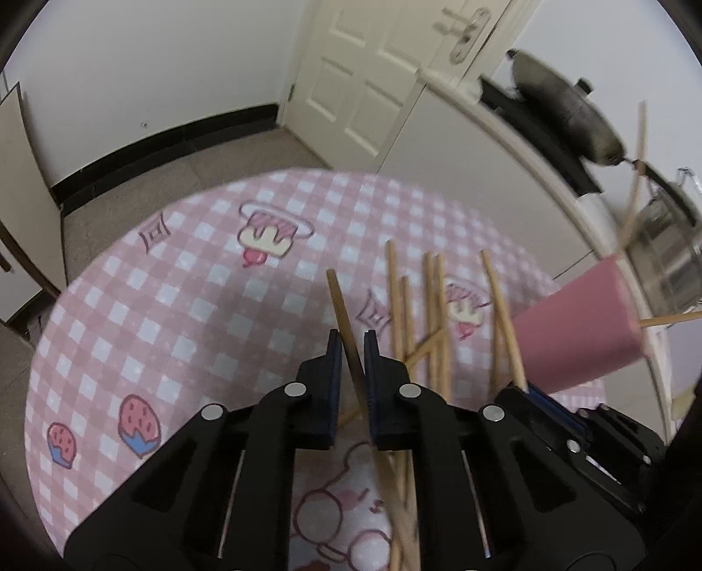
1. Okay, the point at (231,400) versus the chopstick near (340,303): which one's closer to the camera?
The point at (231,400)
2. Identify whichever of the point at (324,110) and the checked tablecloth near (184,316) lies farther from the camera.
The point at (324,110)
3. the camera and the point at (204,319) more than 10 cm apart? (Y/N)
Y
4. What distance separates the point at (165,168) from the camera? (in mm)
About 998 mm
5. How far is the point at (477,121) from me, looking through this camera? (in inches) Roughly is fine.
About 13 in
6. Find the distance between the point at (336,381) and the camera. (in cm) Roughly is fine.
About 9 cm
